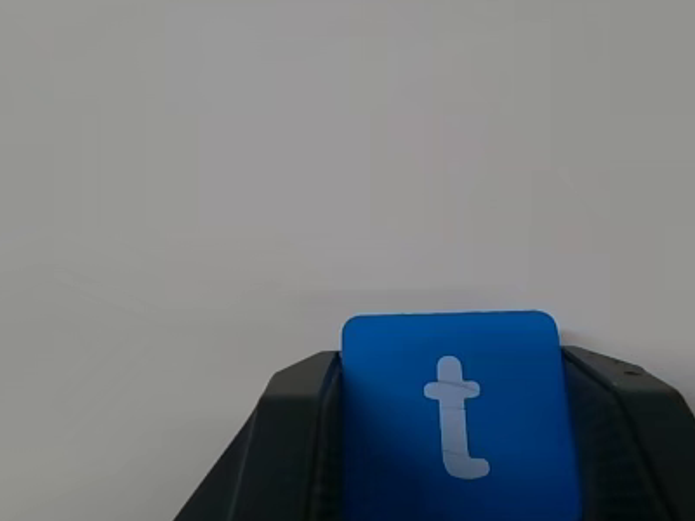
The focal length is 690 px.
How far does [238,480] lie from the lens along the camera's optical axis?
6.6cm

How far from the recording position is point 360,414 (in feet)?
0.290

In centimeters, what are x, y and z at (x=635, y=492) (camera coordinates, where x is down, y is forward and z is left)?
(2.3, 6.5, -2.8)

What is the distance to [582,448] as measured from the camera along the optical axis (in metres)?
0.081

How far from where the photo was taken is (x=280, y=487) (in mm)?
64

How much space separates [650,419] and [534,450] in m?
0.019

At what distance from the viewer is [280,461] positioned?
6.7 centimetres

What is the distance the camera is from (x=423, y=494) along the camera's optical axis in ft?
0.274

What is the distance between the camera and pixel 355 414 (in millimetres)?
88

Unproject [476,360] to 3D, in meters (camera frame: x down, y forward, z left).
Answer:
(0.013, 0.091, -0.017)

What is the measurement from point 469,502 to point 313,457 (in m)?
0.027

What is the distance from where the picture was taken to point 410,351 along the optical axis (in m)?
0.093

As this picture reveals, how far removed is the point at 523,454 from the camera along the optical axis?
0.276 feet

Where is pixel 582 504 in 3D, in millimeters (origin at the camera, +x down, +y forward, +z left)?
(30, 80, -29)
